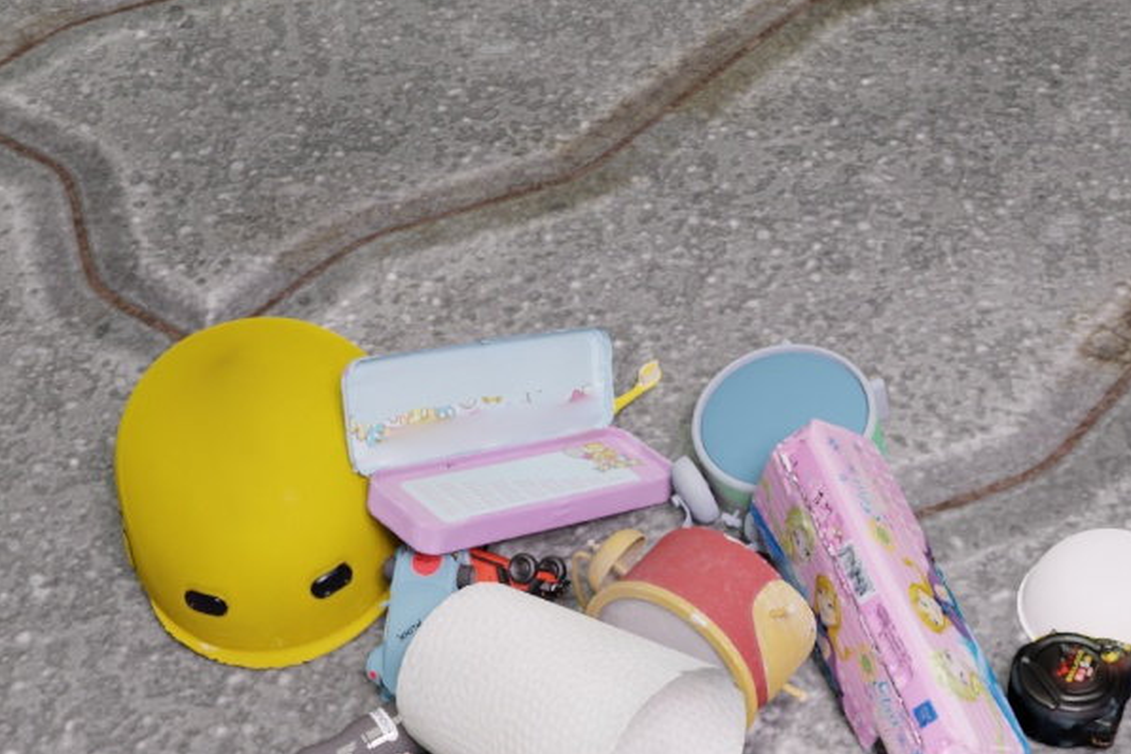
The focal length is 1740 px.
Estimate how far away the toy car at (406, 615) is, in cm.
106.0
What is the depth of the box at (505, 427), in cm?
111.9
